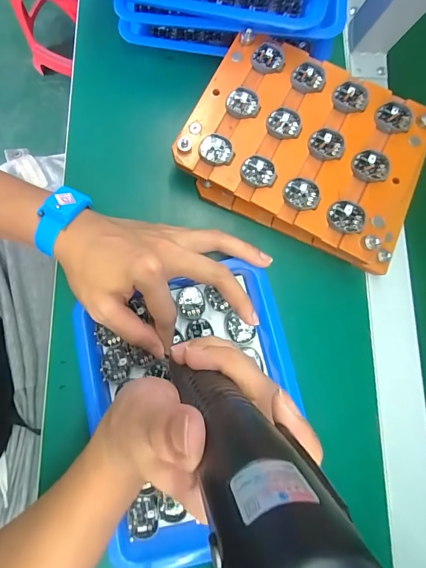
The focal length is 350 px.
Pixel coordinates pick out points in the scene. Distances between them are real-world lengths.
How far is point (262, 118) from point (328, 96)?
0.063 m

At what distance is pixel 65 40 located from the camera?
114.4cm

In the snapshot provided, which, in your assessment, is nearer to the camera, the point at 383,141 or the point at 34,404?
the point at 383,141

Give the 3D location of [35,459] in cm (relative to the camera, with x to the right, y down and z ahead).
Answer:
(-20.5, 19.1, 42.4)

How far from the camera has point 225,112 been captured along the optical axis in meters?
0.283

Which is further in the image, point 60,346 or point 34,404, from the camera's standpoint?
point 34,404

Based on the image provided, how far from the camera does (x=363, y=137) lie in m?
0.301

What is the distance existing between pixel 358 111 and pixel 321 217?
101 millimetres

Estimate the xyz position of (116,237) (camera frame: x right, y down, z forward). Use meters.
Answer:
(-0.079, -0.040, 0.274)

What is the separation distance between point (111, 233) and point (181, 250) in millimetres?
60

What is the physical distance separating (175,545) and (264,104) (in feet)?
1.184

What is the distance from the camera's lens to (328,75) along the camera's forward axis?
0.954ft

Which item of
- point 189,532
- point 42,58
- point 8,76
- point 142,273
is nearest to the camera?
point 142,273

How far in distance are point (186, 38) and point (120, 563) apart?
18.13 inches

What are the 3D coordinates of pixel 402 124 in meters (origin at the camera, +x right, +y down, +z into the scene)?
(0.158, -0.137, 0.296)

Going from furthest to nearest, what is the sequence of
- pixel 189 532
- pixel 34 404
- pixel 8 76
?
pixel 8 76
pixel 34 404
pixel 189 532

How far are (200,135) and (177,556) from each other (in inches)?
12.99

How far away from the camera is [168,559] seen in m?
0.316

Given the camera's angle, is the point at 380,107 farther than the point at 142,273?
Yes

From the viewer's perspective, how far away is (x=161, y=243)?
0.277 m

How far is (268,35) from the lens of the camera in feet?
0.927

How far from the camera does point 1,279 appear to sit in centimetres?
39.8

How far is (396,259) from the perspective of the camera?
1.197 ft
